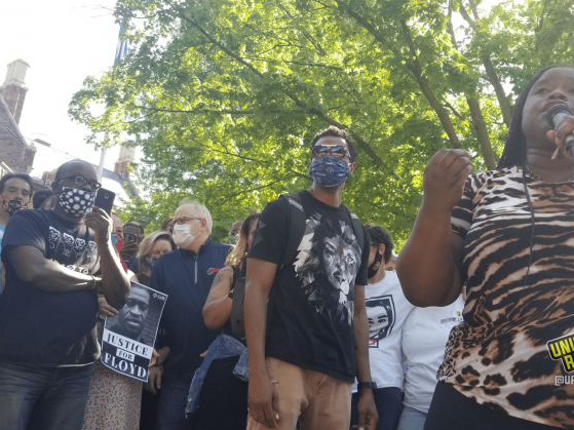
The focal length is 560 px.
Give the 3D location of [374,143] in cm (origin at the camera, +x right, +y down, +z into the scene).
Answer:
(182, -150, 1164)

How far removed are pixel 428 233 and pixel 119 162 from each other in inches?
1915

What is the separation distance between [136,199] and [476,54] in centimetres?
1831

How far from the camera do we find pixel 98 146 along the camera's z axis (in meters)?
15.8

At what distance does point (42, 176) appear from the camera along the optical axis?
36232 mm

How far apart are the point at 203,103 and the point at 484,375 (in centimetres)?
1113

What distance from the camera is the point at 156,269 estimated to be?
16.3 feet

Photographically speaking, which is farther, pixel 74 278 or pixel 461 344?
pixel 74 278

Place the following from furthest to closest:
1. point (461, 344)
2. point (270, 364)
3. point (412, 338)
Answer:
point (412, 338)
point (270, 364)
point (461, 344)

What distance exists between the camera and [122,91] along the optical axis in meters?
13.5

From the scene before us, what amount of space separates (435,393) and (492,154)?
900 centimetres

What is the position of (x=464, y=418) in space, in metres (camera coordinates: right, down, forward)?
(0.50, 0.57, 1.57)

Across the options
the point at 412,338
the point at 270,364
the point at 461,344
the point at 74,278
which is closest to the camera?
the point at 461,344

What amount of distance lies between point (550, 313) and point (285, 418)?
5.33ft

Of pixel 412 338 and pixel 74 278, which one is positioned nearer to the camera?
pixel 74 278

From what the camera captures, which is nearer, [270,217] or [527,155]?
[527,155]

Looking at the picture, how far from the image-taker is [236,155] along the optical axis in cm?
1433

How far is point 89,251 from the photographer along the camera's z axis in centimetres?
398

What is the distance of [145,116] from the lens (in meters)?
13.7

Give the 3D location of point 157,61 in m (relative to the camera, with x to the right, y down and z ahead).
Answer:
(-2.66, -3.17, 11.68)

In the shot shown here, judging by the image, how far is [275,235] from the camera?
3.04 meters

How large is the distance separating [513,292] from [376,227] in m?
3.44

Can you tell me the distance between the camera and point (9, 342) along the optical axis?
3.39 metres
